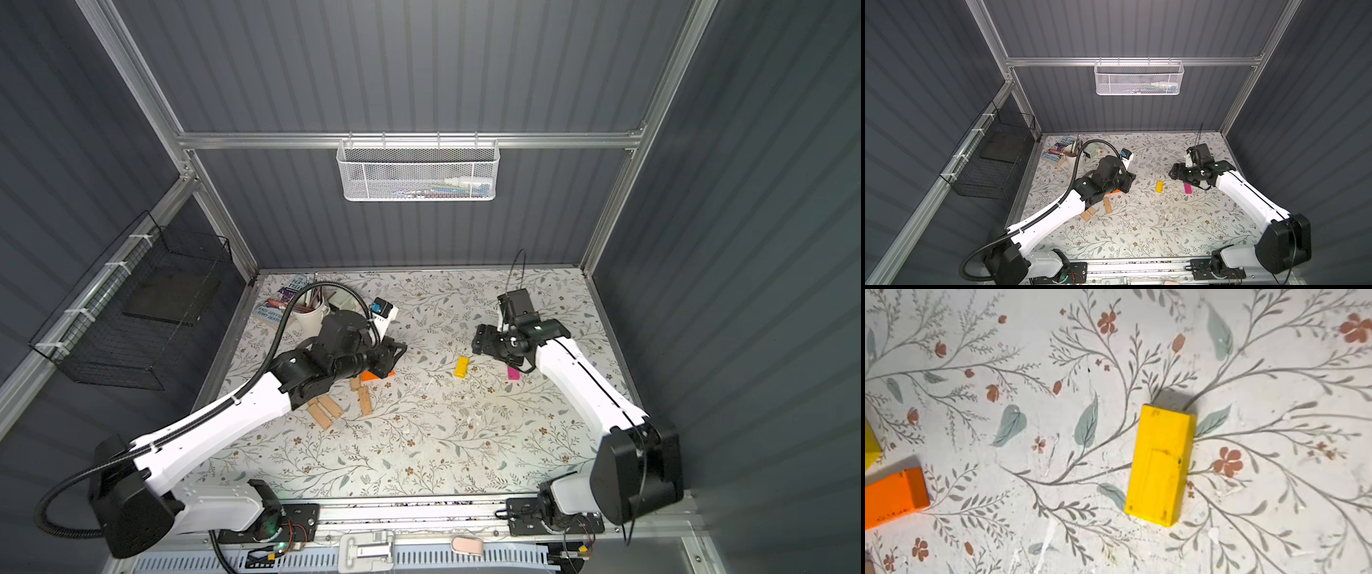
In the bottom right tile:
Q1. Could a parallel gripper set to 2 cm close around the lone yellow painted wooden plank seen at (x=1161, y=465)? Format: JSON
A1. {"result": false}

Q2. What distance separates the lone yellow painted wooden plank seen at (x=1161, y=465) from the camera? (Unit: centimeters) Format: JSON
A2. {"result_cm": 23.8}

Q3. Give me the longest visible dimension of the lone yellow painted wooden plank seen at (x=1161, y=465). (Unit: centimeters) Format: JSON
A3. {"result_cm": 6.0}

